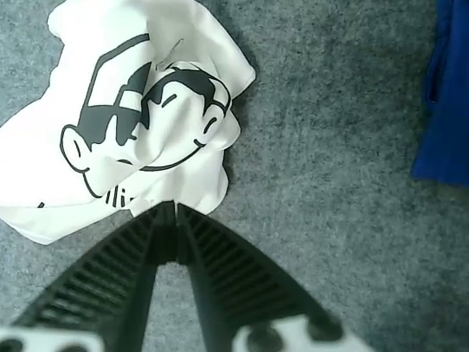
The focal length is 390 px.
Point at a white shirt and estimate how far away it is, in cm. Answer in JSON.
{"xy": [109, 83], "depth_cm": 19.3}
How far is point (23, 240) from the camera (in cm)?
30.5
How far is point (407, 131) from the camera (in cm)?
24.6
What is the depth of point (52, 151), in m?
0.224
